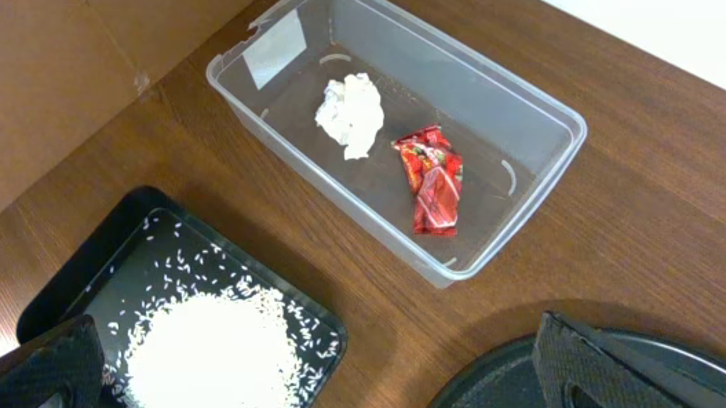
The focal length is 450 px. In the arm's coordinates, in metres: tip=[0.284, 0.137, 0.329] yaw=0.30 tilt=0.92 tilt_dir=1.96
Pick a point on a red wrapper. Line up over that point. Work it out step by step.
Red wrapper: at (433, 163)
Spot straight below the gripper: (361, 386)
Offset right in the image: about 0.076 m
Offset up in the image: about 0.198 m
Image right, in the arm's axes = (cos(yaw), sin(yaw)) = (cos(0.30), sin(0.30)) = (0.955, 0.296)
Image up, in the arm's axes = (-sin(yaw), cos(yaw)) = (-0.296, 0.955)
Move = offset right * image right + offset up * image up = 0.076 * (0.955, 0.296) + 0.198 * (-0.296, 0.955) = (0.014, 0.212) m
New position = tip + move = (0.284, 0.137) + (0.014, 0.212) = (0.298, 0.349) m
Distance to move = sqrt(0.014^2 + 0.212^2) = 0.212 m
Lined up already (within 0.02 m)? 0.212 >= 0.02, so no
